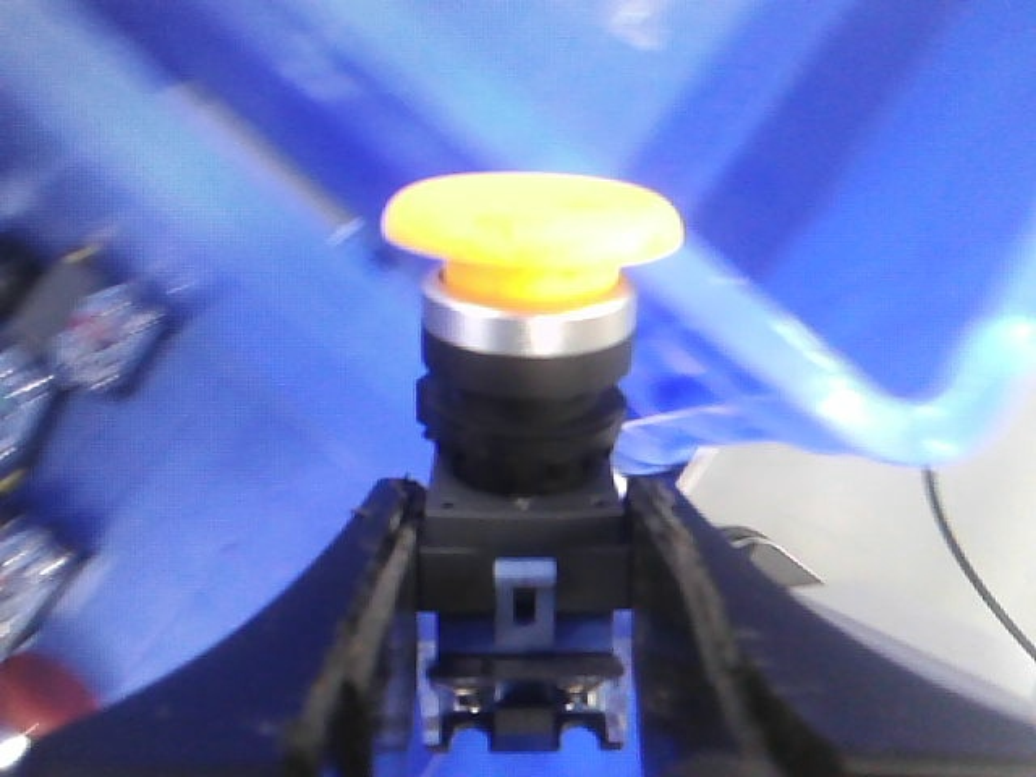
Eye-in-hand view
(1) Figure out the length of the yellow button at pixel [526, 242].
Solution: approx. 3.9 centimetres
